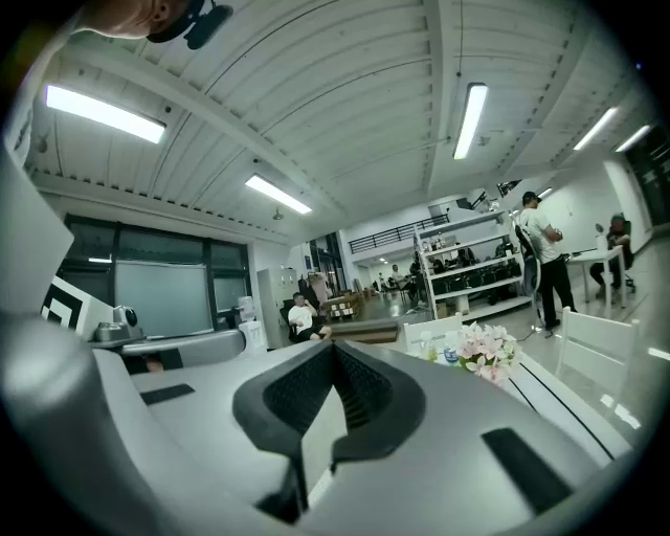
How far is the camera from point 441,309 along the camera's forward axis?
2365 mm

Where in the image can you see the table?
(564, 403)

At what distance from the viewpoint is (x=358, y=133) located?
1.569 meters

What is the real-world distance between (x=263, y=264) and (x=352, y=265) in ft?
12.075

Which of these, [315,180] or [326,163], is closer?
[326,163]

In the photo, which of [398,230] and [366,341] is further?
[398,230]

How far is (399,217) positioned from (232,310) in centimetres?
593.6

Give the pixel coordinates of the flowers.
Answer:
(486, 352)

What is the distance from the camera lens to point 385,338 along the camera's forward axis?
2666mm

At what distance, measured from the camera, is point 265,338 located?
2.997 m

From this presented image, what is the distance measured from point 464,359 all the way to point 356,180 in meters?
2.807

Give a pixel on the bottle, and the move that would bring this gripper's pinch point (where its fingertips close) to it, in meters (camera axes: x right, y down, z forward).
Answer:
(428, 342), offset (0.340, 0.229, 0.379)

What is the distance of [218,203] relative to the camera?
2.201 meters

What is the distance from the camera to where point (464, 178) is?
264.1 centimetres

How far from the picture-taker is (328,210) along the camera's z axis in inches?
135.40

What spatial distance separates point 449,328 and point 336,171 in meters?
2.395

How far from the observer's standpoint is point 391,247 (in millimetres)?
5604

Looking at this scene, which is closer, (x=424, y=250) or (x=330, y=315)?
(x=424, y=250)

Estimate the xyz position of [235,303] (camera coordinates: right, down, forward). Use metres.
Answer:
(-2.120, 0.811, 2.932)

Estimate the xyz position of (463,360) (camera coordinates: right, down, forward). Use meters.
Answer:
(0.333, 0.252, 0.308)
